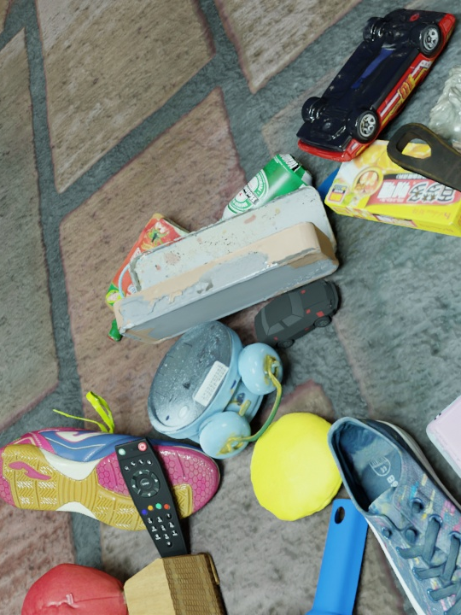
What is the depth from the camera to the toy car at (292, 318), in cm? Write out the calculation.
Edge pixels: (256, 336), (338, 289)
Real size parallel to the image plane ≈ 9.0 cm
Size in the image = √((338 - 256)² + (336 - 289)²) = 95 px
Focal length ≈ 780 px
Depth = focal length × real size / size in the image = 780 × 9.0 / 95 = 73.9 cm
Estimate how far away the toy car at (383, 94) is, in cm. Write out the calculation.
Edge pixels: (426, 11), (314, 155)
Real size parallel to the image plane ≈ 18.1 cm
Size in the image = √((426 - 314)² + (155 - 11)²) = 182 px
Depth = focal length × real size / size in the image = 780 × 18.1 / 182 = 77.6 cm
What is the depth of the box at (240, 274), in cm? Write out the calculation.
Edge pixels: (115, 313), (331, 226)
Real size parallel to the image plane ≈ 22.4 cm
Size in the image = √((331 - 115)² + (313 - 226)²) = 233 px
Depth = focal length × real size / size in the image = 780 × 22.4 / 233 = 75.0 cm
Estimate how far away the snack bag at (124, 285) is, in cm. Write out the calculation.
Edge pixels: (177, 224), (108, 335)
Real size parallel to the image plane ≈ 15.1 cm
Size in the image = √((177 - 108)² + (335 - 224)²) = 131 px
Depth = focal length × real size / size in the image = 780 × 15.1 / 131 = 89.9 cm
